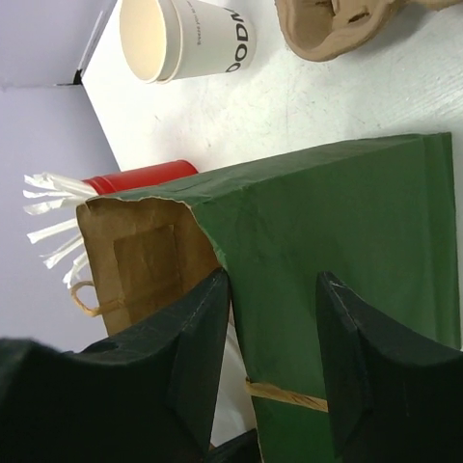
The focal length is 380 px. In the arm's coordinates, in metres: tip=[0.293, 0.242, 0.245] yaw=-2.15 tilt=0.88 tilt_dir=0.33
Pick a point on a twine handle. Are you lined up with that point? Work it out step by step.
Twine handle: at (281, 395)
Going straight down, the gripper lands at: (271, 278)
Gap right in the image ≈ 0.016 m
Gap up in the image ≈ -0.041 m
Image right, in the arm's axes = (cos(yaw), sin(yaw)) = (cos(-2.15), sin(-2.15)) = (-0.547, -0.837)
Image up, in the arm's axes = (-sin(yaw), cos(yaw)) = (0.837, -0.547)
Move = gap right · image right + gap up · image up = 0.016 · (-0.547, -0.837) + (-0.041) · (0.837, -0.547) = (-0.043, 0.009) m
Goal = tip + move = (0.293, 0.242) + (-0.043, 0.009) = (0.250, 0.251) m
Length of the move = √((-0.043)² + 0.009²) = 0.044 m
Lined up (within 0.02 m)? 0.044 ≥ 0.02, so no
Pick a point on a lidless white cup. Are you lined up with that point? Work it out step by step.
Lidless white cup: at (179, 39)
Going straight down, the gripper lands at: (271, 278)
Gap right in the image ≈ -0.244 m
Gap up in the image ≈ 0.108 m
Image right, in the arm's axes = (cos(yaw), sin(yaw)) = (cos(-2.15), sin(-2.15)) = (-0.547, -0.837)
Image up, in the arm's axes = (-sin(yaw), cos(yaw)) = (0.837, -0.547)
Move = gap right · image right + gap up · image up = -0.244 · (-0.547, -0.837) + 0.108 · (0.837, -0.547) = (0.224, 0.145) m
Goal = tip + move = (0.293, 0.242) + (0.224, 0.145) = (0.517, 0.387) m
Length of the move = √(0.224² + 0.145²) = 0.267 m
Lined up (within 0.02 m)? 0.267 ≥ 0.02, so no
